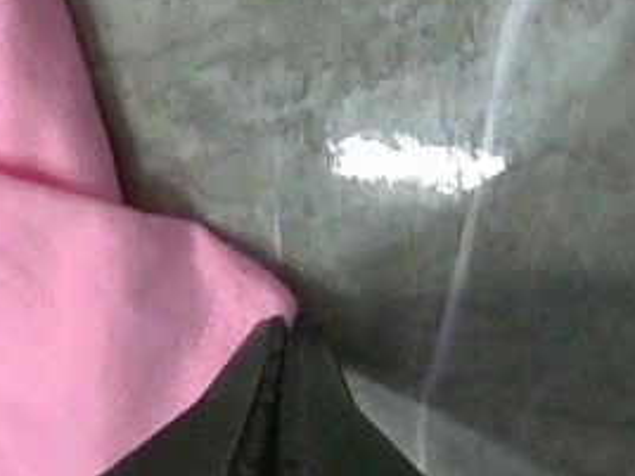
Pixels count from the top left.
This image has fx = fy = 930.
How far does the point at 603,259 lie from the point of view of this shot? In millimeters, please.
115 mm.

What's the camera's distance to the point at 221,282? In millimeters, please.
156 mm.

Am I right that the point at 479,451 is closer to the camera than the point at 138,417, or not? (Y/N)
Y.

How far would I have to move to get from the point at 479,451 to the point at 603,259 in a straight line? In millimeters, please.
41 mm.

